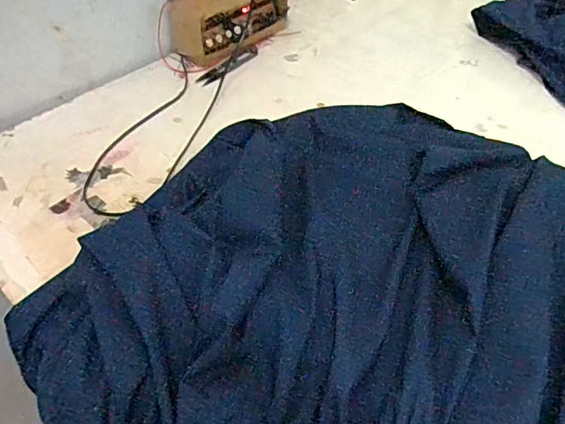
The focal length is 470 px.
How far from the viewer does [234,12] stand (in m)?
0.710

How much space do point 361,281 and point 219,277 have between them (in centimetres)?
12.6

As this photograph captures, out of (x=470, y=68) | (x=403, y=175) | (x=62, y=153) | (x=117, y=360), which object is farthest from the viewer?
(x=470, y=68)

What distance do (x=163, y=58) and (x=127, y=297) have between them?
0.446 metres

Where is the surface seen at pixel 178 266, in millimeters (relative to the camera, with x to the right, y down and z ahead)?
(-86, 46, 400)

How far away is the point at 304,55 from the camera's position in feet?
2.372

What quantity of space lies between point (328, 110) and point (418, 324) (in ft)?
1.042

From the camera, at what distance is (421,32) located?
0.761 meters

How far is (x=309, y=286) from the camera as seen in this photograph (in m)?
0.418

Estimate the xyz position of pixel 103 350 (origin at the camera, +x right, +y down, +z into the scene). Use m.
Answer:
(-0.139, 0.108, 0.375)

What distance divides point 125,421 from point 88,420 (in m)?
0.028

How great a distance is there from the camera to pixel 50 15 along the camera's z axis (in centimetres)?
60.1

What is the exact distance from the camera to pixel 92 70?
2.228 ft

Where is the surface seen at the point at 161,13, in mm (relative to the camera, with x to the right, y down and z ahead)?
(-172, -286, 697)

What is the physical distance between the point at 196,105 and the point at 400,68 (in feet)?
0.992

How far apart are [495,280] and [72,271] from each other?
0.367m

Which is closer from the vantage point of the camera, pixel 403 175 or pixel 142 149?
pixel 403 175

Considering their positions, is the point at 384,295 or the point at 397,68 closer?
the point at 384,295

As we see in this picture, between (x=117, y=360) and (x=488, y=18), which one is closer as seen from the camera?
(x=117, y=360)

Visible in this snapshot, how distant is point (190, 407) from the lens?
354mm

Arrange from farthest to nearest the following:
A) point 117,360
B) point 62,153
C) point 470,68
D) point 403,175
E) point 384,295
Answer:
point 470,68 > point 62,153 > point 403,175 > point 384,295 > point 117,360

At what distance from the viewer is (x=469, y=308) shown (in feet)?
1.271

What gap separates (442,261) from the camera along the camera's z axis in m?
0.424
